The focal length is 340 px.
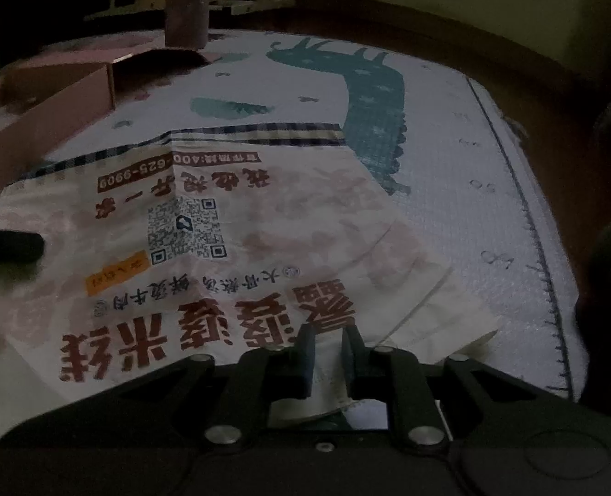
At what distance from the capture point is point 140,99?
38.0 cm

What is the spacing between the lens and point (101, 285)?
16.9 centimetres

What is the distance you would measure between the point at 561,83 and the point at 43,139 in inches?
65.46

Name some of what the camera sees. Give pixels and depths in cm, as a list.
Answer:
- printed white plastic shopping bag (241, 244): 20.0 cm

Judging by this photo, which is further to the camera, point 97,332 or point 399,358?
point 97,332

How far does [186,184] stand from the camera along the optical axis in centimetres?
21.7

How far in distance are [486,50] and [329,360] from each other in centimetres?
146.7

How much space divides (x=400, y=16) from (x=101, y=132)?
4.256 ft

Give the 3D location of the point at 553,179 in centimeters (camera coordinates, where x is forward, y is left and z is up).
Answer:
(34.4, -31.3, 9.0)

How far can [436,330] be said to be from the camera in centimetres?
14.8

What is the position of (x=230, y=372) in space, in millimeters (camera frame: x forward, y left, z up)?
(82, 19, -31)

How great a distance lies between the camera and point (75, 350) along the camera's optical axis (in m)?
0.14

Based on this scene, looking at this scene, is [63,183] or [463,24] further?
[463,24]

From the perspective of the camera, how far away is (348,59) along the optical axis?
56.7 centimetres

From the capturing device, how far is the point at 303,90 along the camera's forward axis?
1.373 ft

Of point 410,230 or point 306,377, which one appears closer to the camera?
point 306,377

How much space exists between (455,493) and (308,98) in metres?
0.43

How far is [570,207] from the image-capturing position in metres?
0.30
